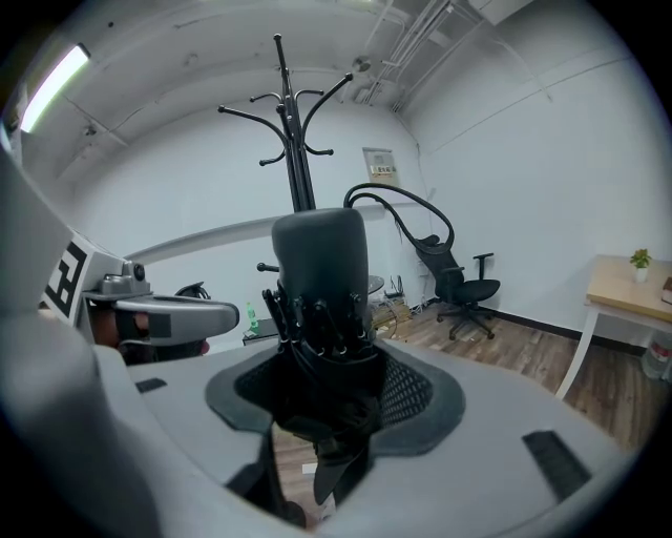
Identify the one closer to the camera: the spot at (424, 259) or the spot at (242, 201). The spot at (242, 201)
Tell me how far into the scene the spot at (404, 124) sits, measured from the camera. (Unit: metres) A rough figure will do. ~1.8 meters
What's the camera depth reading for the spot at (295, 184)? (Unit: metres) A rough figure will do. ~0.4 meters
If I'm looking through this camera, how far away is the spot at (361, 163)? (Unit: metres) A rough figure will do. ~1.7 meters
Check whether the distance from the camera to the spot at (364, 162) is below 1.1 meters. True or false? False
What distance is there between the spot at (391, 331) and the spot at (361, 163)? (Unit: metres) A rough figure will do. ~2.0 meters
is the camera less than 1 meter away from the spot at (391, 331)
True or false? False
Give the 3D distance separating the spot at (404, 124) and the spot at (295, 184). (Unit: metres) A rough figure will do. ~2.7 meters
